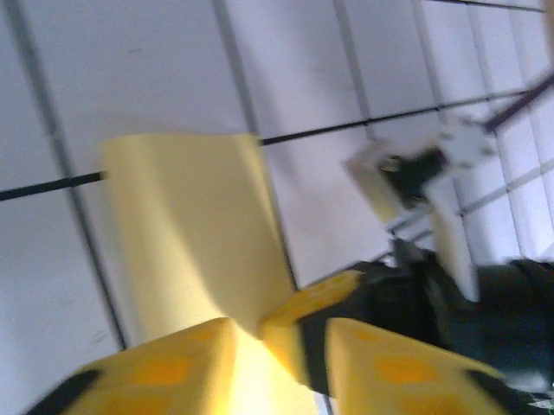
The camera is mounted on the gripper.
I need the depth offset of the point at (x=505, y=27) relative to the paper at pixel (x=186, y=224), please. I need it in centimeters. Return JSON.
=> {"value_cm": 22.0}
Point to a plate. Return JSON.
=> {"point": null}
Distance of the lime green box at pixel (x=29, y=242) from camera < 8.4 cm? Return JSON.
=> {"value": null}
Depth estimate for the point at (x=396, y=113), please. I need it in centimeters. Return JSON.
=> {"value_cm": 27.7}
